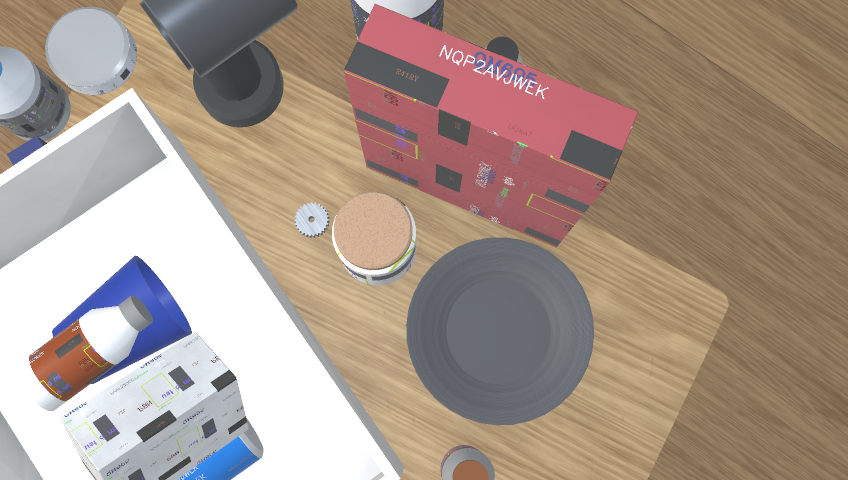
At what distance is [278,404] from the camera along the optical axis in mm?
978

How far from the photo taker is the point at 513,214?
94.3 cm

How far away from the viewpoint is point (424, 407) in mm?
981

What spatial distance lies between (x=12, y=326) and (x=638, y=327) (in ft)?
2.034

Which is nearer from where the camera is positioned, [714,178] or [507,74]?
[507,74]

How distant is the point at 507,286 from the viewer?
997mm

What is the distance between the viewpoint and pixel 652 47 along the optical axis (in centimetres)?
104.3

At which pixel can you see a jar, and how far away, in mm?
[375, 237], 901 mm

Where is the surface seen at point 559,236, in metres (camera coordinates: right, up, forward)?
(0.129, 0.003, 0.950)

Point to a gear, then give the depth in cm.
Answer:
(312,226), 100.0 cm

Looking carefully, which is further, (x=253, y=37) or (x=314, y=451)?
(x=314, y=451)

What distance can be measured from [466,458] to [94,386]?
384 millimetres

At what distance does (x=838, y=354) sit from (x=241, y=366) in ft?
1.932

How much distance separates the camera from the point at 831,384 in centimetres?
98.4

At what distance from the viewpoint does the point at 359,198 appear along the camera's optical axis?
0.907m

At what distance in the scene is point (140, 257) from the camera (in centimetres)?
100.3

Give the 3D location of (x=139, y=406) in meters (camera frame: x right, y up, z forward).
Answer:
(-0.231, -0.135, 0.812)

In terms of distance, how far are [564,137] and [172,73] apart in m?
0.493
